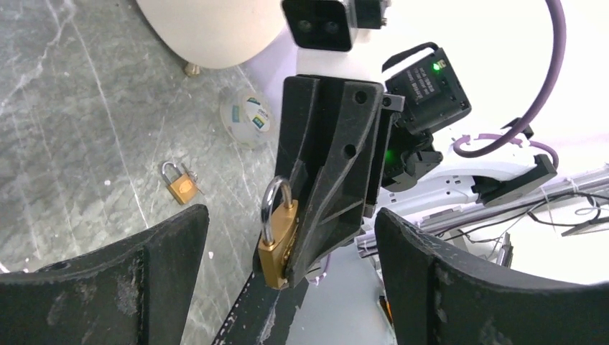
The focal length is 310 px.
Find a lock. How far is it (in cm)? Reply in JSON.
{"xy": [279, 241], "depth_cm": 15.2}
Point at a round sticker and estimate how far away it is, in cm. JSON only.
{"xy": [247, 118], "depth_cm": 56.6}
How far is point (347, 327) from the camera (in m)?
0.677
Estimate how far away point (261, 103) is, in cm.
63.4
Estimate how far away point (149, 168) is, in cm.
39.0
